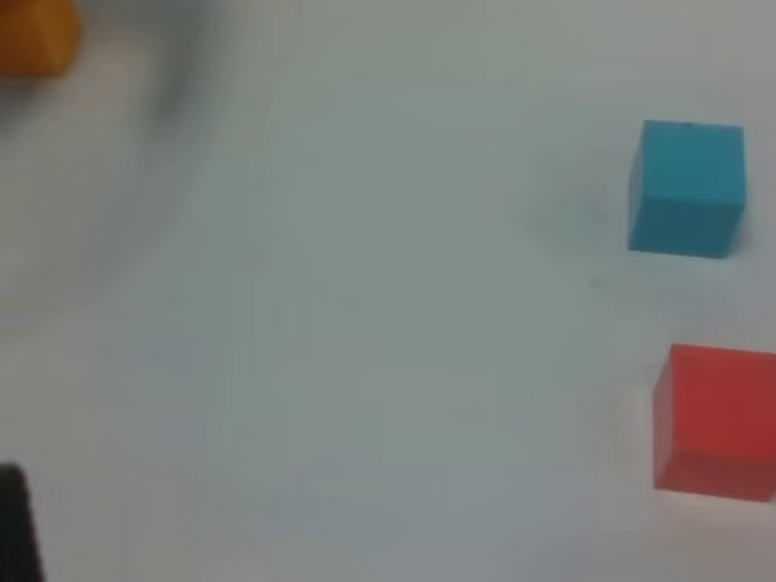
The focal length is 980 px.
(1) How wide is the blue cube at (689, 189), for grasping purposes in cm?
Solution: 4.4
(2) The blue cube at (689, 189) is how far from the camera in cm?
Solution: 39.6
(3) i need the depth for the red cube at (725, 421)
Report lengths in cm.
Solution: 33.7
